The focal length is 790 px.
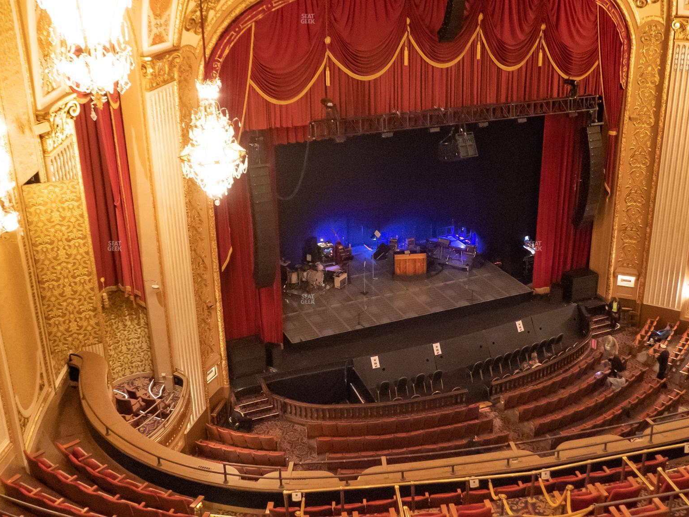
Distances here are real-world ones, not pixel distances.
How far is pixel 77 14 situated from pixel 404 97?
317 inches

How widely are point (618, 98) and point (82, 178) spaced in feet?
31.8

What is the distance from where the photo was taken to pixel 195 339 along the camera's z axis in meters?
11.8

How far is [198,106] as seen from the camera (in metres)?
11.0

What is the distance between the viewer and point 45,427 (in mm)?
8440

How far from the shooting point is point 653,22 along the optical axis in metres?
13.7

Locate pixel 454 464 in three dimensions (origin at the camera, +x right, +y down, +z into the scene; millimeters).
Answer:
(1170, 2182, 8296)

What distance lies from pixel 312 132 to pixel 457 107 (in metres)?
2.69

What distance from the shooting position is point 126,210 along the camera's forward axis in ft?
34.7

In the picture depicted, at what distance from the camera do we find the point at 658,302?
15.1 meters

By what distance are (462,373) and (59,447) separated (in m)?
7.78

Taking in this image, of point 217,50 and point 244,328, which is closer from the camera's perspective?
point 217,50

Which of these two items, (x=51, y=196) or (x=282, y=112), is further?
(x=282, y=112)

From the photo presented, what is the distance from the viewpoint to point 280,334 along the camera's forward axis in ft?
45.1

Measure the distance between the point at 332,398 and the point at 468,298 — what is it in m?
3.62

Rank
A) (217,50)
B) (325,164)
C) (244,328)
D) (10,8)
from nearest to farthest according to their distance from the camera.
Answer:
(10,8), (217,50), (244,328), (325,164)

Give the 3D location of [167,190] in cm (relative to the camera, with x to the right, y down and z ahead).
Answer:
(-235, -91, 1080)

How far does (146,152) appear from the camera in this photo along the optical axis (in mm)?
10465

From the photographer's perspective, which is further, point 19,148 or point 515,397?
point 515,397

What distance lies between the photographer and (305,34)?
38.6 ft

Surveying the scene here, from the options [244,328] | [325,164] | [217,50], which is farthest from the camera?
[325,164]

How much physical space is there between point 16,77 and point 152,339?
4608mm

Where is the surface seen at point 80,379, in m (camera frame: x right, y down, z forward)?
(-2.95, 1.36, 9.18)
